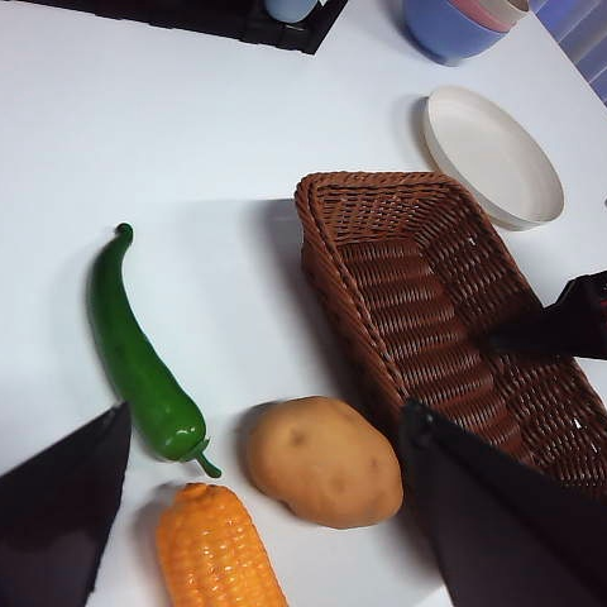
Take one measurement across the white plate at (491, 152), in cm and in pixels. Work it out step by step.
True span ≈ 19.2 cm
Edge pixels: (428, 96), (554, 219)
Span in pixels = √((554 - 428)² + (219 - 96)²) = 176 px
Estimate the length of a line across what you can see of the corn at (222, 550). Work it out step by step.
True span ≈ 4.7 cm
Edge pixels: (165, 574), (258, 536)
Span in pixels = √((258 - 165)² + (574 - 536)²) = 100 px
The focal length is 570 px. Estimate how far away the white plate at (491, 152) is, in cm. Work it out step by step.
Depth = focal length × true span / span in pixels = 570 × 19.2 / 176 = 62.2 cm
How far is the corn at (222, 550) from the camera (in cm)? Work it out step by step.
Depth = focal length × true span / span in pixels = 570 × 4.7 / 100 = 26.8 cm
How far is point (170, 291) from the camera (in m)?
0.385
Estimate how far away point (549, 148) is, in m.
0.775
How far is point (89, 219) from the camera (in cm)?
38.5
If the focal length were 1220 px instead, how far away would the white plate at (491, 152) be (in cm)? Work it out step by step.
Depth = focal length × true span / span in pixels = 1220 × 19.2 / 176 = 133.1 cm
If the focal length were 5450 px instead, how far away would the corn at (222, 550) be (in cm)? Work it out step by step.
Depth = focal length × true span / span in pixels = 5450 × 4.7 / 100 = 256.1 cm
